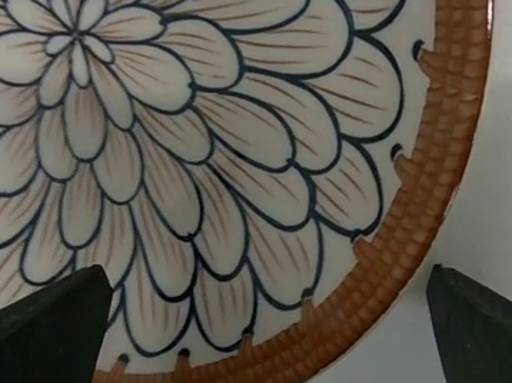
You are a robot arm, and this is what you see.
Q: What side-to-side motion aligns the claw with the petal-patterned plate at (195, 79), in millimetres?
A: Left: 17 millimetres
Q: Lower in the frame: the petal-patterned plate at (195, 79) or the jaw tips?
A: The jaw tips
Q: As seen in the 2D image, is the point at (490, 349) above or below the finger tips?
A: Below
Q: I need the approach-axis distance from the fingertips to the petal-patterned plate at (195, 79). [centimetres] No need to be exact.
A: 4 centimetres
